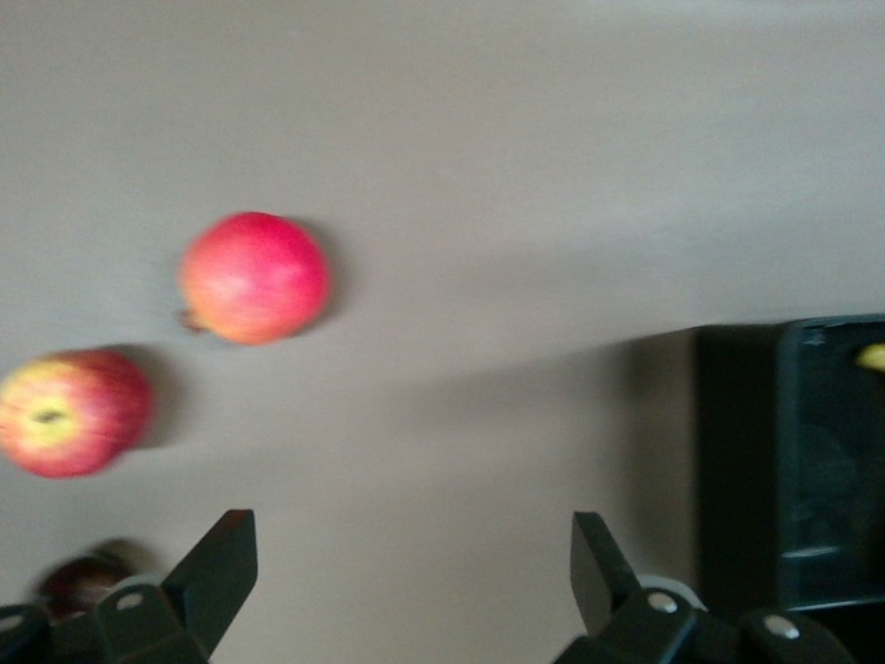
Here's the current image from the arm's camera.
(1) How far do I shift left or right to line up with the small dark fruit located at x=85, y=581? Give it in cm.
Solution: 20 cm to the left.
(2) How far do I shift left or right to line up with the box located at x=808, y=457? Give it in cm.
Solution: 28 cm to the right.
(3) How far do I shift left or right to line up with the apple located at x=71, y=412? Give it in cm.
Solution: 19 cm to the left.
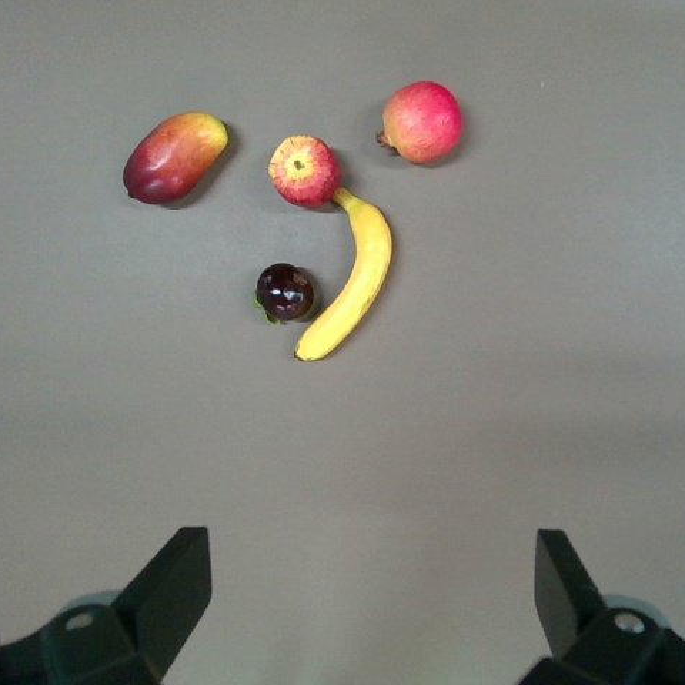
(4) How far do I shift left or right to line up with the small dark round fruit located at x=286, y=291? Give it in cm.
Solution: 12 cm to the left.
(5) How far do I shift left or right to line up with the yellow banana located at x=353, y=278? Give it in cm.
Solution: 5 cm to the left.
